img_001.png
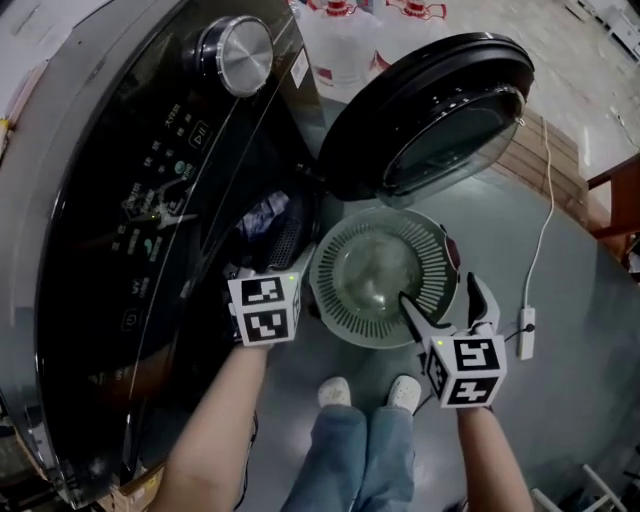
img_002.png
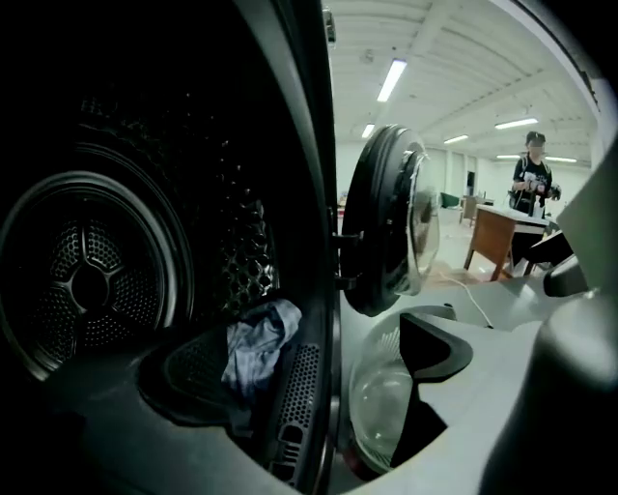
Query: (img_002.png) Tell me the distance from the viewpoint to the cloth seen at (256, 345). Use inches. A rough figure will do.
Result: 8 inches
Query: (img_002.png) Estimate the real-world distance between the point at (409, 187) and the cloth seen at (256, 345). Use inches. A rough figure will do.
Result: 14 inches
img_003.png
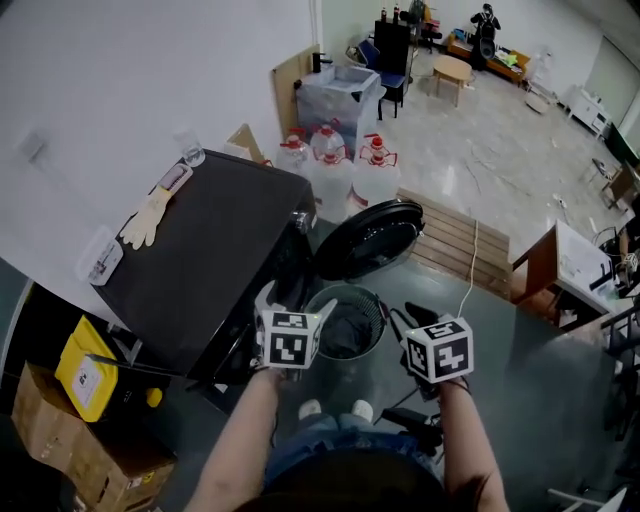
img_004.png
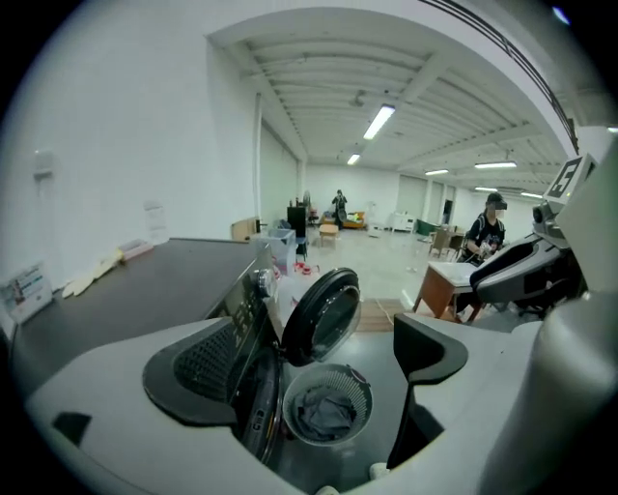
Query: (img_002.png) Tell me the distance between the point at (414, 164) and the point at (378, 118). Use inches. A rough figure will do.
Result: 187 inches
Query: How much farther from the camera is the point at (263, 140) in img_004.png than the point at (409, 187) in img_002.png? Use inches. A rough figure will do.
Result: 78 inches
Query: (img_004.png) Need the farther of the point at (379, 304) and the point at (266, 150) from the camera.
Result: The point at (266, 150)
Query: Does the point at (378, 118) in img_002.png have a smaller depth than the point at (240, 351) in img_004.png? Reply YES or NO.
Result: NO
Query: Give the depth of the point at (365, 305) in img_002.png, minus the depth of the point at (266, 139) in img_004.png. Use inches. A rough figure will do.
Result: -80 inches
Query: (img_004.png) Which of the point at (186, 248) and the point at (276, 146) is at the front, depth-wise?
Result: The point at (186, 248)
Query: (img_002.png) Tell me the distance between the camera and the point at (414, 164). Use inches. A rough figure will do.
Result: 8 inches
